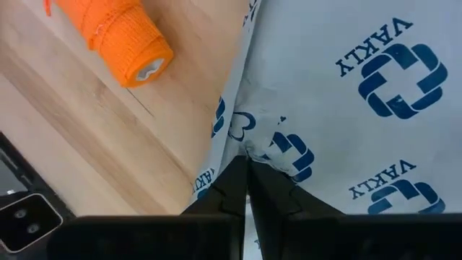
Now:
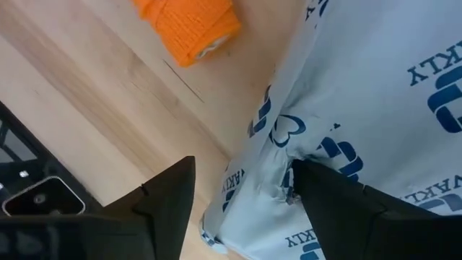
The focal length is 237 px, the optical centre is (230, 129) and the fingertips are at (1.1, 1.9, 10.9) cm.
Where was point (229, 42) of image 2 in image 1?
[168, 66]
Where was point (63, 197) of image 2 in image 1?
[43, 212]
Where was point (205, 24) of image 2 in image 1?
[135, 51]
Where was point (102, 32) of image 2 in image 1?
[75, 64]
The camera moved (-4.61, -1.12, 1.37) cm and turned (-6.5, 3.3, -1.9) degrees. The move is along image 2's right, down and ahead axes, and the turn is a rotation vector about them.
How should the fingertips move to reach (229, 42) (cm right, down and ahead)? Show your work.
Same point in image 1: (168, 66)
Lens distortion: small
Corrected for the turn = (168, 66) rotated by (6.5, -3.3, 1.9) degrees = (153, 32)
Disparity in x = 153 - 229 = -76 px
Pixels from centre = 153 - 230 = -77 px
Depth = (focal length · move right - pixels from centre · move ahead) / disparity = (237 · (-4.61) - (-77) · 1.37) / (-76) = (-1092.57 - (-105.49)) / (-76) = -987.08 / (-76) = 13.0 cm
Right of the camera = (x - centre x) · depth / focal length = (229 - 230) · 13.0 / 237 = -0.1 cm
Down from the camera = (y - centre y) · depth / focal length = (42 - 129) · 13.0 / 237 = -4.8 cm
Offset = (right, down, depth) - fingertips = (-0.1, -4.8, 13.0) - (1.1, 1.9, 10.9) = (-1.2, -6.7, 2.1) cm
If I closed now, would that point be between the fingertips? no
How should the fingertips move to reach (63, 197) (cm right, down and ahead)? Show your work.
Same point in image 1: (43, 212)
Lens distortion: small
Corrected for the turn = (43, 212) rotated by (6.5, -3.3, 1.9) degrees = (24, 180)
Disparity in x = 24 - 63 = -39 px
Pixels from centre = 24 - 230 = -206 px
Depth = (focal length · move right - pixels from centre · move ahead) / disparity = (237 · (-4.61) - (-206) · 1.37) / (-39) = (-1092.57 - (-282.22)) / (-39) = -810.35 / (-39) = 20.8 cm
Right of the camera ≈ -14.9 cm
Down from the camera ≈ 6.0 cm
Offset = (right, down, depth) - fingertips = (-14.9, 6.0, 20.8) - (1.1, 1.9, 10.9) = (-16.0, 4.1, 9.9) cm
If I closed now, would that point be between the fingertips? no
